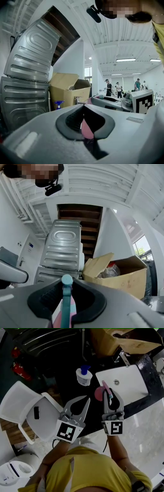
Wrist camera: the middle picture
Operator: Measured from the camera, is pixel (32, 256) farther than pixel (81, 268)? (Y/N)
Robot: Y.
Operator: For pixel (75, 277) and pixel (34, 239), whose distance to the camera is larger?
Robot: Pixel (34, 239).
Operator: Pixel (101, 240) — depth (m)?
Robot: About 1.87 m.
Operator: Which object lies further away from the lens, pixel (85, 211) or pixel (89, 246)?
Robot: Pixel (89, 246).
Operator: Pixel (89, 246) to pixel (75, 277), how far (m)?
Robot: About 1.53 m.
